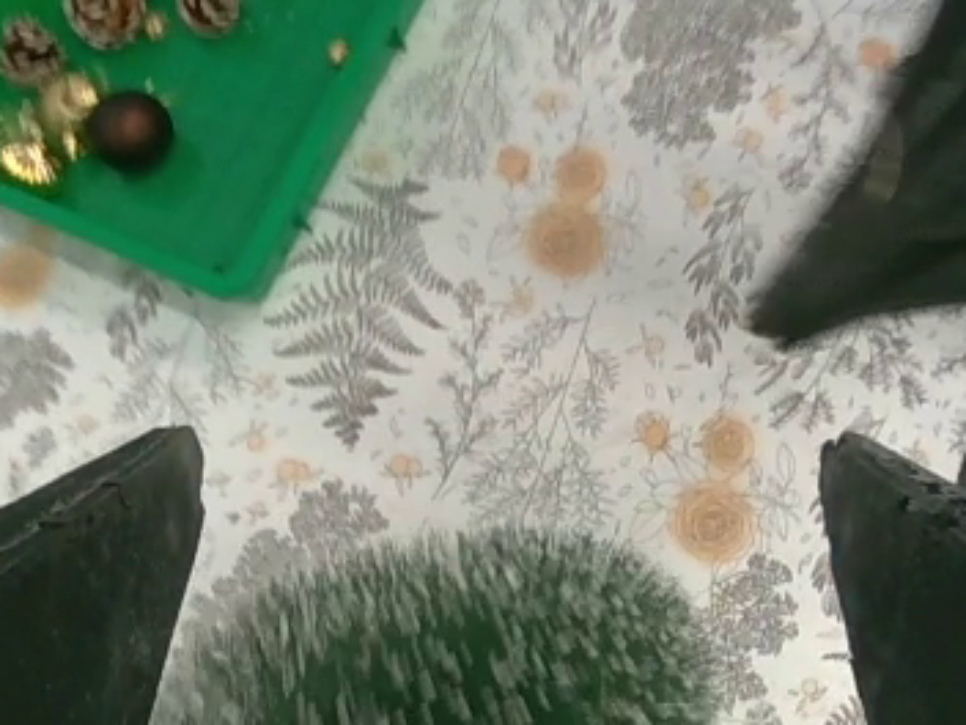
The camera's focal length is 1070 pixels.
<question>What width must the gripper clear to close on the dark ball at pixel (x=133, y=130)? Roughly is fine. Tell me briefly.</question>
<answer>Just about 5 cm.</answer>
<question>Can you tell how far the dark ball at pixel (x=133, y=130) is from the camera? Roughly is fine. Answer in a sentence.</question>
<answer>I'd say 59 cm.</answer>
